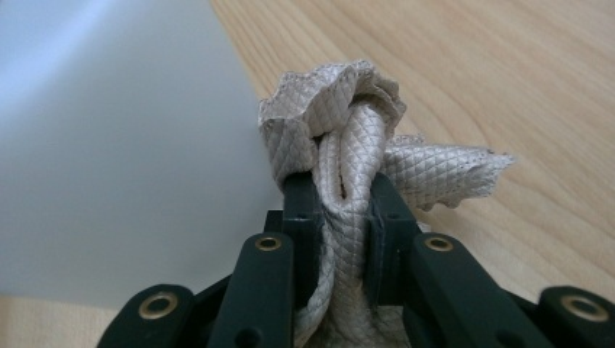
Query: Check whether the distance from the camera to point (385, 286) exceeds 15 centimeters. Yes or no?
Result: No
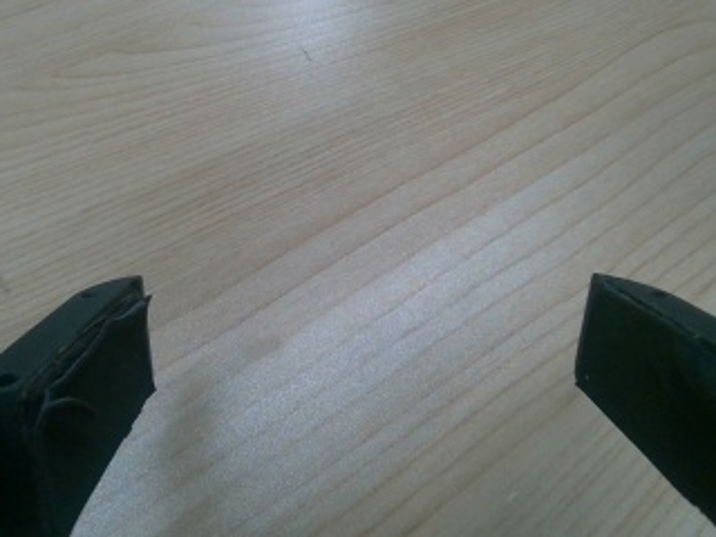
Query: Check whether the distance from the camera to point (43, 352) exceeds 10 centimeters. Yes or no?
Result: No
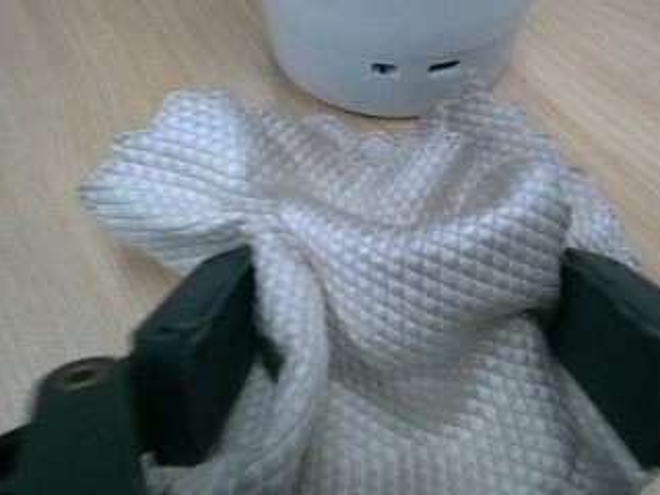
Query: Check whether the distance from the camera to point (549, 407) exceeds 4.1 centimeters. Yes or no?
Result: Yes
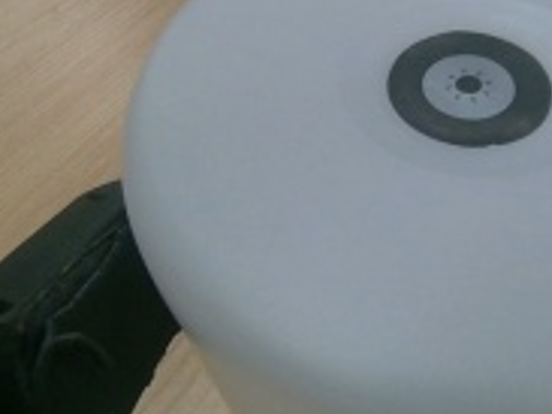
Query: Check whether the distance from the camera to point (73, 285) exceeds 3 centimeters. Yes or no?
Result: Yes
